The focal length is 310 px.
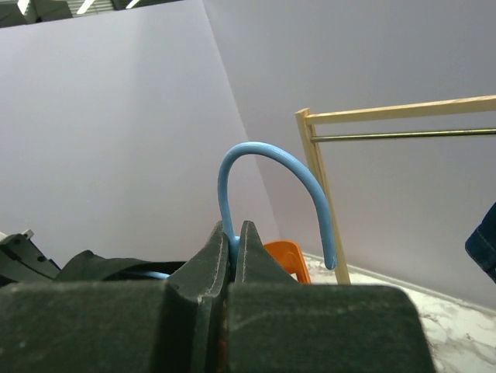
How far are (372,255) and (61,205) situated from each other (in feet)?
2.878

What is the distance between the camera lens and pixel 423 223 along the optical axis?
0.768 metres

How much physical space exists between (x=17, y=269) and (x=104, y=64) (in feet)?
1.978

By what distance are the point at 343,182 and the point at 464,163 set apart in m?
0.318

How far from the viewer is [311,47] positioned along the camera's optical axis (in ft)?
2.427

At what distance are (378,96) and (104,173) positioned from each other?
27.39 inches

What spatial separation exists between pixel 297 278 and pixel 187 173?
47.2cm

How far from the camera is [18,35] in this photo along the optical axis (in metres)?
0.659

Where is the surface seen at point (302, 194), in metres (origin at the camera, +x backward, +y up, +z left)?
(-1.039, -0.022, -0.179)

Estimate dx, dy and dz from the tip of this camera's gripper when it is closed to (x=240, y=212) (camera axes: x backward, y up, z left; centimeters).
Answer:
(-93.9, -6.7, 3.1)

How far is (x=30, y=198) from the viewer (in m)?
0.691

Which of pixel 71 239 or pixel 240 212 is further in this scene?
pixel 240 212

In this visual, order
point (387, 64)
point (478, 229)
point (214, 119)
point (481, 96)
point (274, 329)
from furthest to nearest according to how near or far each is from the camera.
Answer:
point (214, 119), point (387, 64), point (481, 96), point (478, 229), point (274, 329)

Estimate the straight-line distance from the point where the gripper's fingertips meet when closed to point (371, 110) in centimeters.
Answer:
30.6

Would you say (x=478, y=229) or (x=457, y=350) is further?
(x=457, y=350)

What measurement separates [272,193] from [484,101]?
87.3cm

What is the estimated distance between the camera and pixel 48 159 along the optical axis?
707mm

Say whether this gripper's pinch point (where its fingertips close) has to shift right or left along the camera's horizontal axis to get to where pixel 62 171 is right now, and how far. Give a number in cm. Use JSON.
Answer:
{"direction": "left", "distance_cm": 44.7}

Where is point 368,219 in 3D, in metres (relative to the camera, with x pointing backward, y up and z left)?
(-0.888, -0.091, -0.346)

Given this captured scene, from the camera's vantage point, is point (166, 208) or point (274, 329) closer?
point (274, 329)

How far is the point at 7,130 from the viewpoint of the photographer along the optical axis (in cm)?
65.7

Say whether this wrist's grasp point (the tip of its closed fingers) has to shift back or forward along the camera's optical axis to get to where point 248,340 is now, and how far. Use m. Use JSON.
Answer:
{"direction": "back", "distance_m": 0.118}

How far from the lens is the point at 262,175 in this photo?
1133 millimetres

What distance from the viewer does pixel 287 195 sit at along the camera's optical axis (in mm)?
1090

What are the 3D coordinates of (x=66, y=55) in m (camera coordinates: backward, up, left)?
(-0.716, 0.313, 0.438)

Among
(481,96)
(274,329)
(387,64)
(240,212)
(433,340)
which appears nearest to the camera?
(274,329)

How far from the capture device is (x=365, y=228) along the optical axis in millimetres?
914
